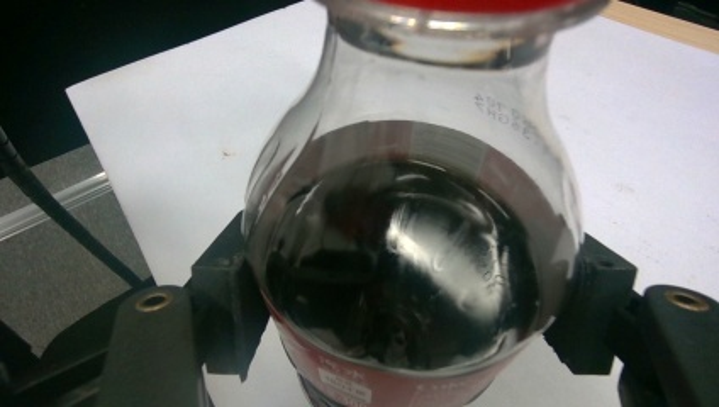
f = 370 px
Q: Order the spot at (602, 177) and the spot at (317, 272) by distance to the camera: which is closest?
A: the spot at (317, 272)
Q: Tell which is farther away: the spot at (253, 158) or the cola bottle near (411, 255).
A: the spot at (253, 158)
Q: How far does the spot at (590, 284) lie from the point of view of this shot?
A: 7.2 centimetres
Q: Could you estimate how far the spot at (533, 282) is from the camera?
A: 6.9 centimetres
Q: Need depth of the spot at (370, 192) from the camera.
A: 6.9 centimetres
